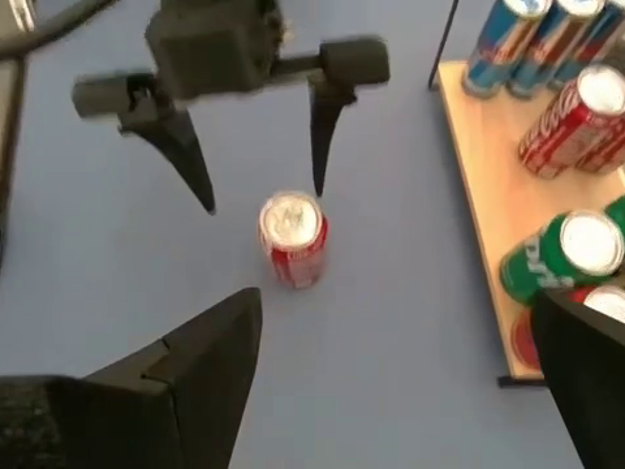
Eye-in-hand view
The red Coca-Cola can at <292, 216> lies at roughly 15 inches from the camera.
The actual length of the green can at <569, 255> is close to 5 inches.
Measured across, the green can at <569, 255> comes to 2 inches.
